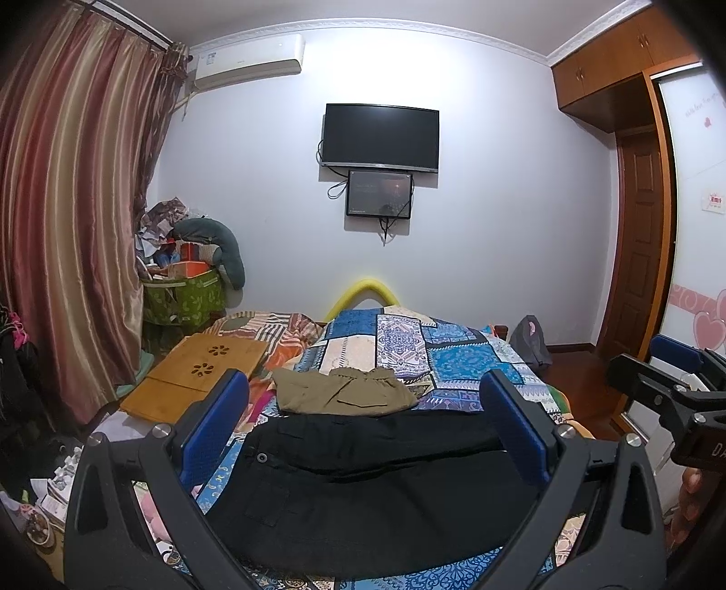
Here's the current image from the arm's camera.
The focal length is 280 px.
[request] So how far away from us is the patchwork quilt at (x=458, y=363) in this picture? Roughly is fine. Don't use digits.
[reply] eighty centimetres
[request] So how far away from us is the spot at pixel (x=266, y=454) in this picture? Roughly is fine. Don't use digits.
[reply] thirty-seven centimetres
[request] So how far away from us is the spot at pixel (x=319, y=490) in this picture? Roughly is fine. Don't use digits.
[reply] thirty-three centimetres
[request] So how far away from us is the spot at pixel (x=497, y=309) in this picture? Roughly is fine. Don't use digits.
[reply] one hundred ninety centimetres
[request] So how far away from us is the spot at pixel (x=282, y=164) in this picture? Roughly is fine. Don't use digits.
[reply] one hundred sixty-five centimetres
